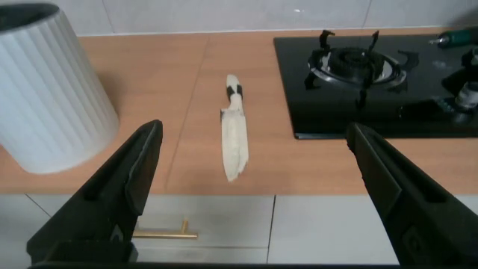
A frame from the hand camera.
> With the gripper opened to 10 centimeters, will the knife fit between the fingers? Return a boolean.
True
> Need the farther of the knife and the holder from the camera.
The knife
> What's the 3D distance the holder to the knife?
26 centimeters
